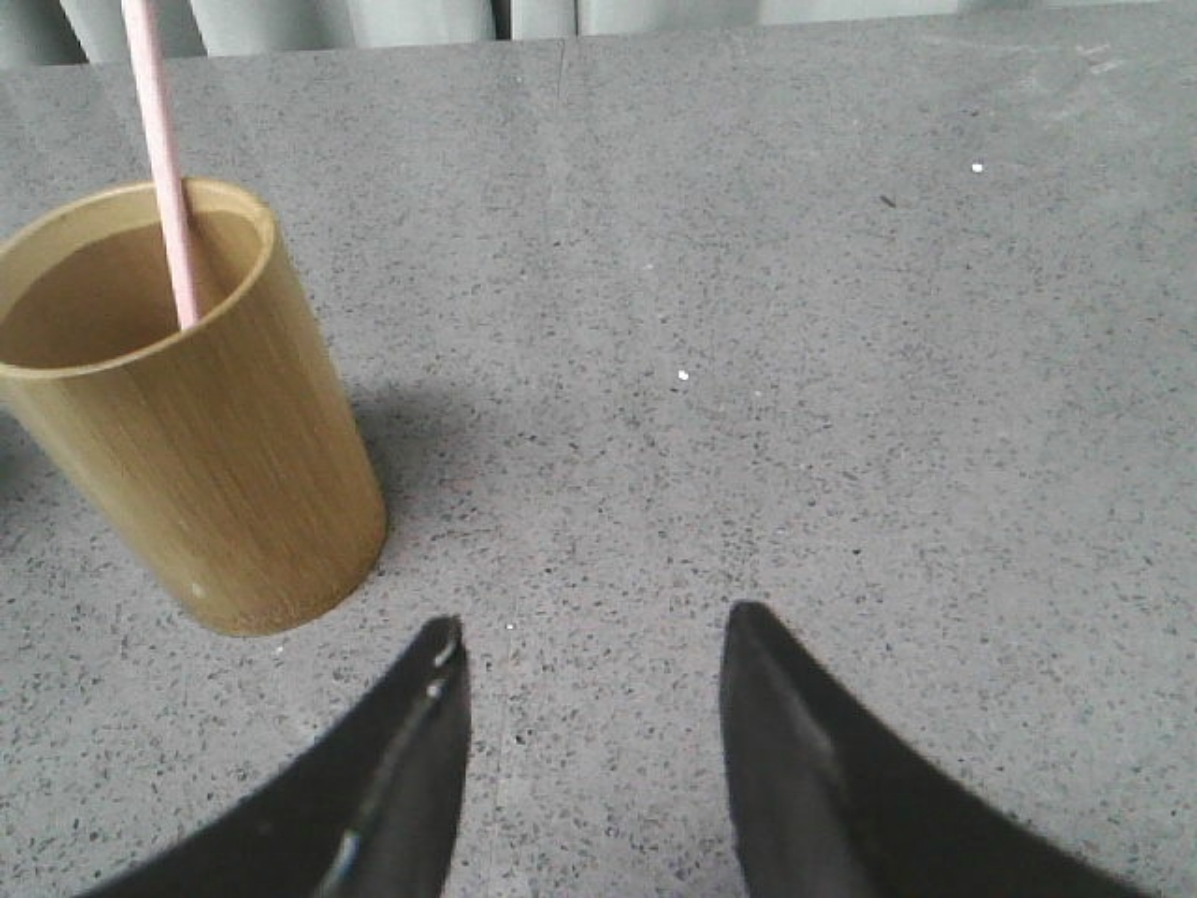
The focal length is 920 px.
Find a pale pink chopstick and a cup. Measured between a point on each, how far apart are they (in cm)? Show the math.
Pale pink chopstick: pixel (156, 101), depth: about 25.8 cm
Cup: pixel (210, 434), depth: about 24.2 cm
Difference in the image plane: about 9.5 cm
Depth difference = 25.8 - 24.2 = 1.6 cm
Distance = sqrt(difference in the image plane^2 + depth difference^2) = sqrt(9.5^2 + 1.6^2) = 9.6 cm
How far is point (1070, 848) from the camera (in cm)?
25.4
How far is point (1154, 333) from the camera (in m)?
0.38
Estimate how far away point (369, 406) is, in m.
0.38
